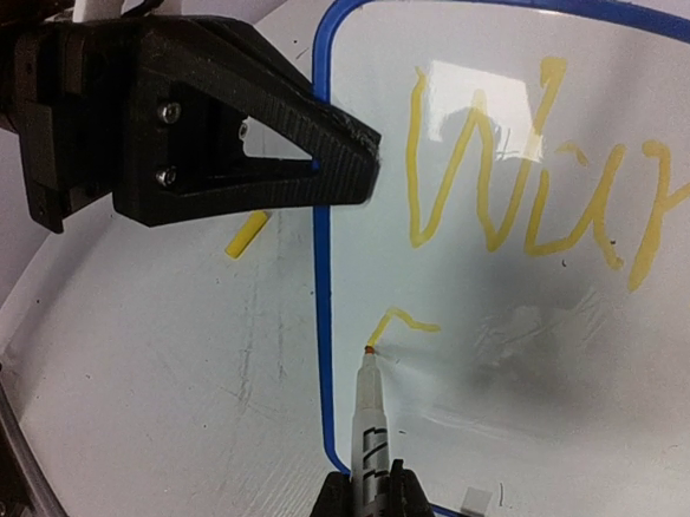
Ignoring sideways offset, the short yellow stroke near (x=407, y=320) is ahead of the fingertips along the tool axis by 5.3 centimetres.
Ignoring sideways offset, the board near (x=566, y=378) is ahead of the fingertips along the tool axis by 3.0 centimetres.
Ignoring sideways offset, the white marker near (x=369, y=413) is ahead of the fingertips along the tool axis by 1.2 centimetres.
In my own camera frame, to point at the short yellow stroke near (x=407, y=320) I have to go up.
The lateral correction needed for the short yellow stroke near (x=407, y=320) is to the right.
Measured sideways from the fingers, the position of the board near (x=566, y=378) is 6.1 centimetres to the right.
